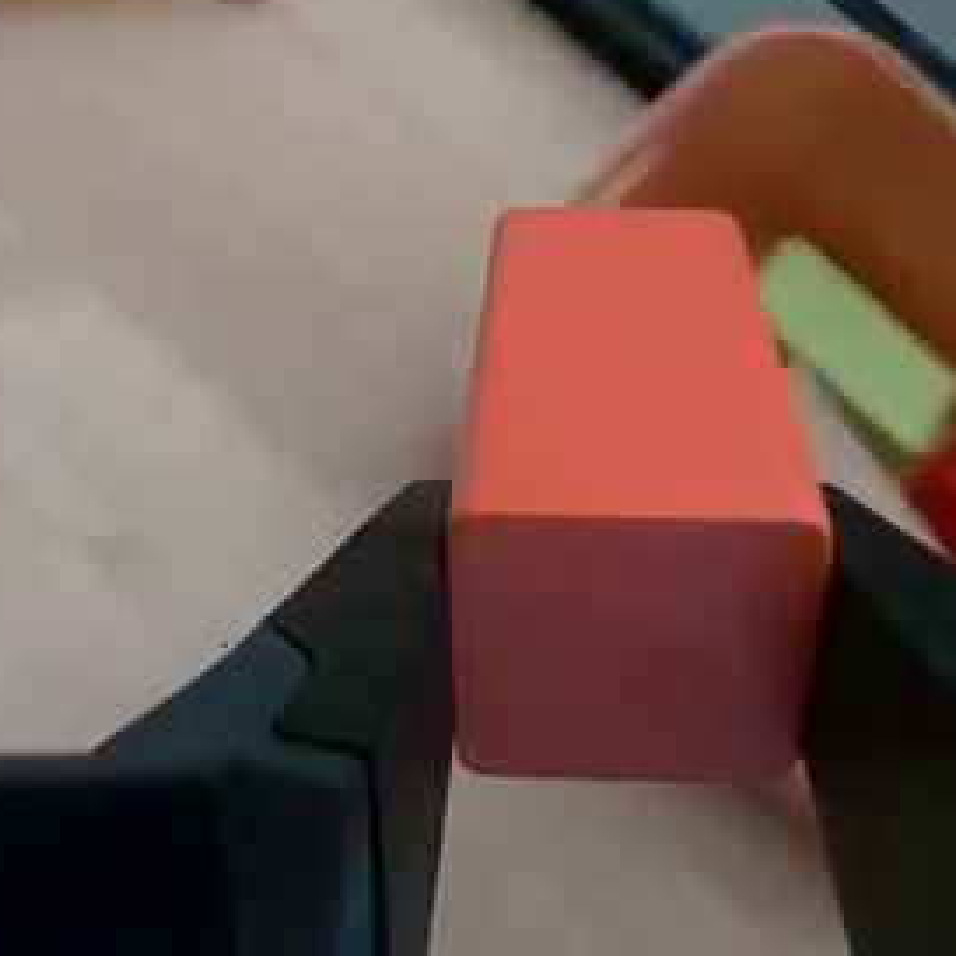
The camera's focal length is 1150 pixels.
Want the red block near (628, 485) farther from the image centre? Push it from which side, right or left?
Left

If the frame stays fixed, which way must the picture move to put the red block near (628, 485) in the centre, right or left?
Left

